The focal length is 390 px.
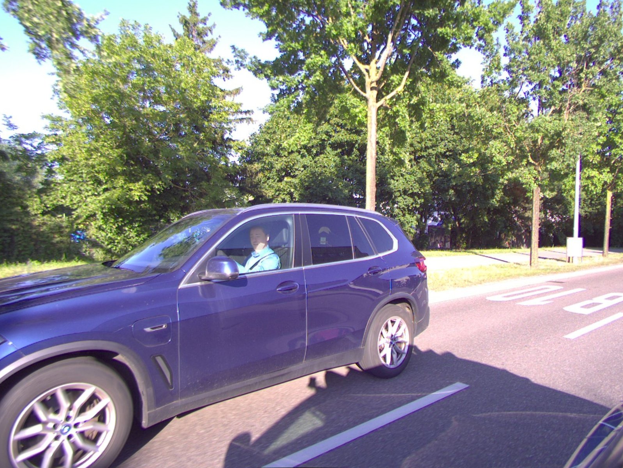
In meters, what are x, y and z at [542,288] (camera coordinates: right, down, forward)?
(6.20, 1.39, 10.56)

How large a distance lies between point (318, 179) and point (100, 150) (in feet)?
34.9

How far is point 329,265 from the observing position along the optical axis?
359 centimetres

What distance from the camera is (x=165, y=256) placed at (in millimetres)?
4197

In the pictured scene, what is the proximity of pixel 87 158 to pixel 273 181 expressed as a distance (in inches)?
376

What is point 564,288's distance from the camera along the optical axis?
1067 cm

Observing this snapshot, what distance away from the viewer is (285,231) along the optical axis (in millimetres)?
3817

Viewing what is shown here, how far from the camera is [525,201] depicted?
3890 centimetres

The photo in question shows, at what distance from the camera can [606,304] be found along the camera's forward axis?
8442 mm

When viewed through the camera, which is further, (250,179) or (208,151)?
(250,179)

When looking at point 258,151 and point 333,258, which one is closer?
point 333,258

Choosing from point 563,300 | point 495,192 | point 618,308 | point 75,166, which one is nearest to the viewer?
point 618,308

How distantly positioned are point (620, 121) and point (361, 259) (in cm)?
2193

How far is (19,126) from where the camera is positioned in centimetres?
1698

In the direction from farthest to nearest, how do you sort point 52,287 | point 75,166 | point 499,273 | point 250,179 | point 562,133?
point 250,179 > point 75,166 > point 562,133 > point 499,273 > point 52,287

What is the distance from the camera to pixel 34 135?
17.0 m

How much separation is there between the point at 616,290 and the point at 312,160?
16.1 meters

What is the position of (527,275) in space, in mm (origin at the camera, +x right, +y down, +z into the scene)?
(6744, 1237, 12345)

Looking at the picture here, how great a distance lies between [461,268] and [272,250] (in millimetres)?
11269

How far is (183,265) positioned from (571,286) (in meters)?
11.5

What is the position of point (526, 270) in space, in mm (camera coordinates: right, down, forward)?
(7315, 1198, 13433)

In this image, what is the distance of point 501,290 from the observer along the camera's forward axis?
10087 millimetres
